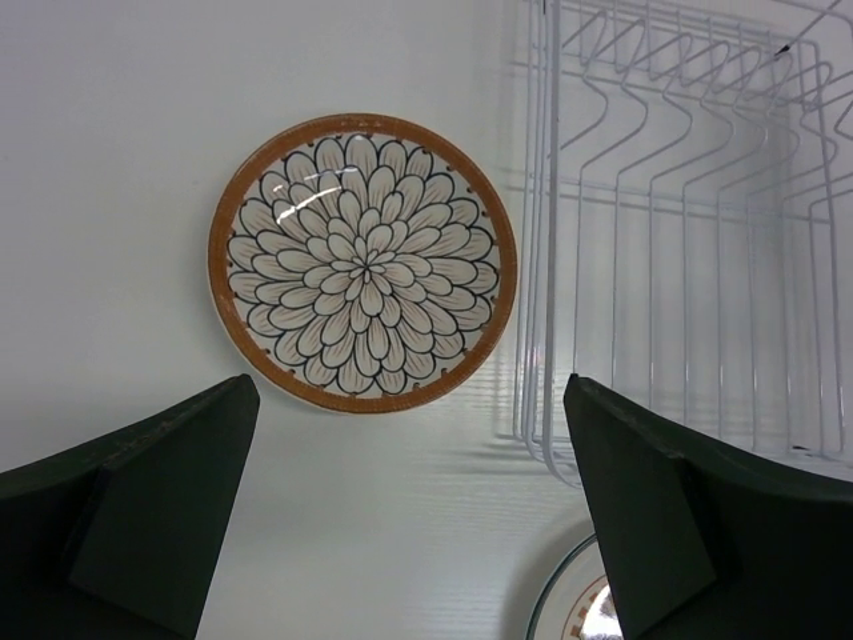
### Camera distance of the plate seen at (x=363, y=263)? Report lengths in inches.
14.6

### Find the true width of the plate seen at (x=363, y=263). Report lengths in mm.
206

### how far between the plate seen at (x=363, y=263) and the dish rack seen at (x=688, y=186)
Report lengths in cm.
28.8

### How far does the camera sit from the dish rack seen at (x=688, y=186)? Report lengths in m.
0.444

